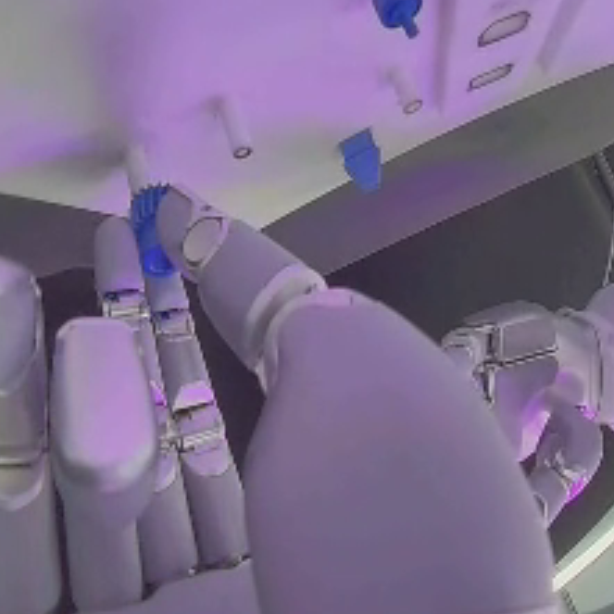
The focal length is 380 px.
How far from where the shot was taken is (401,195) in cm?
36.0

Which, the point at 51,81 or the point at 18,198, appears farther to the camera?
the point at 18,198

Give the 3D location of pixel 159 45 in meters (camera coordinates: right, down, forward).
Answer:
(-0.040, -0.061, 0.093)

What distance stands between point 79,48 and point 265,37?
5.7cm

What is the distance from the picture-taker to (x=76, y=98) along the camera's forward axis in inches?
3.66

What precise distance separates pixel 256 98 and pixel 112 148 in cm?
5.7

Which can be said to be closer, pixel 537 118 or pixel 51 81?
pixel 51 81

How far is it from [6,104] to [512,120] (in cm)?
31.3

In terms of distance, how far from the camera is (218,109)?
13.3cm

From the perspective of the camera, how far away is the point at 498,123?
10.09 inches

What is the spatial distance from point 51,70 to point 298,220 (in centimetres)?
24.5

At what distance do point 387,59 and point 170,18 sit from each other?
3.69 inches

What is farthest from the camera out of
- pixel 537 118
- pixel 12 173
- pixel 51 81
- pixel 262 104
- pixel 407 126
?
pixel 537 118

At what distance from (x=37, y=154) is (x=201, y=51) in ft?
0.20

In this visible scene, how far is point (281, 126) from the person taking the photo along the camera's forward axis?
0.17m

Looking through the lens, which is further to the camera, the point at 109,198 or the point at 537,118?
the point at 537,118

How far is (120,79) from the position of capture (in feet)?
0.32

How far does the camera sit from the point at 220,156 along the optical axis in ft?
0.55

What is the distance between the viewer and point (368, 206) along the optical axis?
356 millimetres

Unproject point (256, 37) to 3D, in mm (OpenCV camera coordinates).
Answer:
(-14, -69, 108)

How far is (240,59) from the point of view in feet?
0.38

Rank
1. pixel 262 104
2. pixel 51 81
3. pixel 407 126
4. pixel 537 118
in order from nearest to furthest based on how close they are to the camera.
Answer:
1. pixel 51 81
2. pixel 262 104
3. pixel 407 126
4. pixel 537 118

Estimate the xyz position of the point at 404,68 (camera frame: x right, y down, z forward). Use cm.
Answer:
(4.5, -8.6, 15.4)
